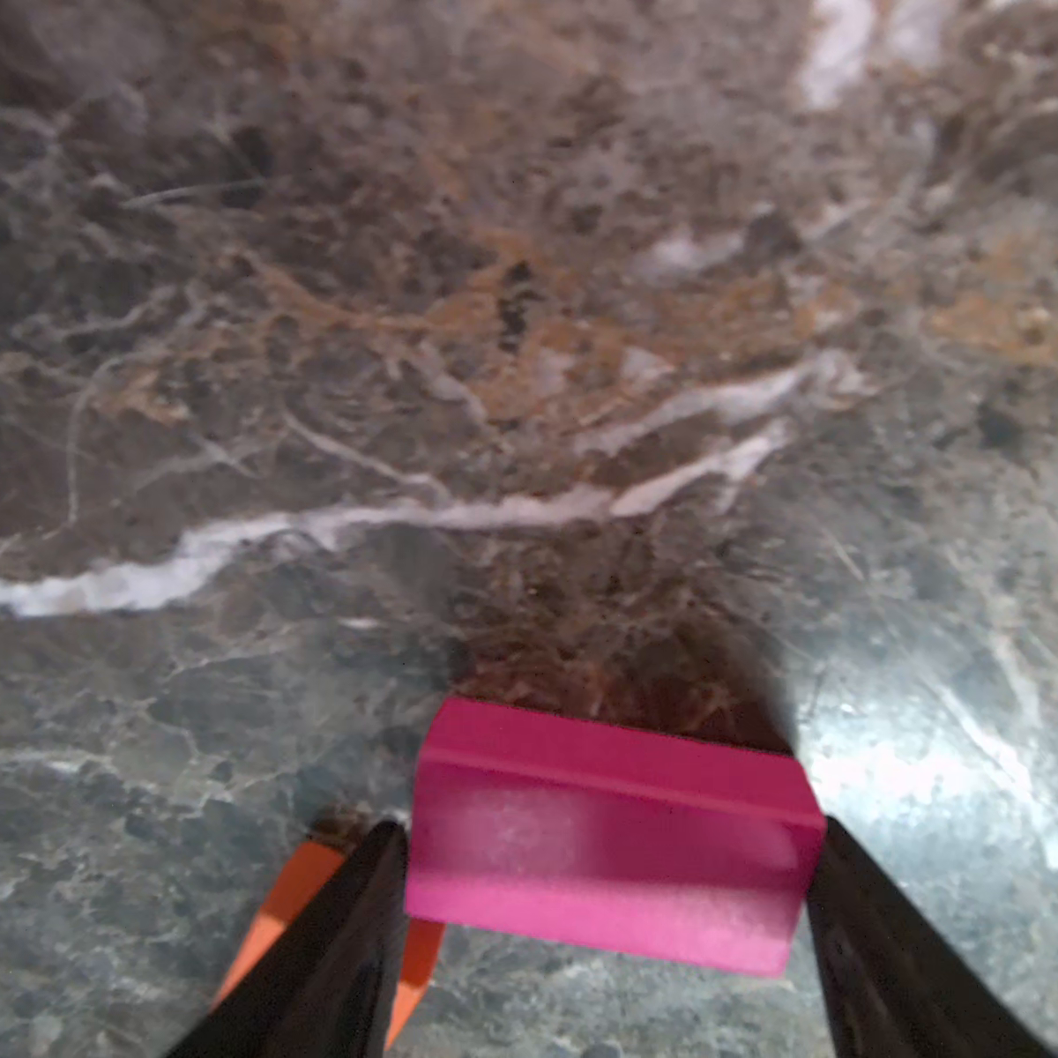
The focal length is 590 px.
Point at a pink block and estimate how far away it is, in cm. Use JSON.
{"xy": [595, 835], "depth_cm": 8.7}
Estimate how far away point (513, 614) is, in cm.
9.5
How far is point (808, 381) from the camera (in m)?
0.084
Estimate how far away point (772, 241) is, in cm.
8.0
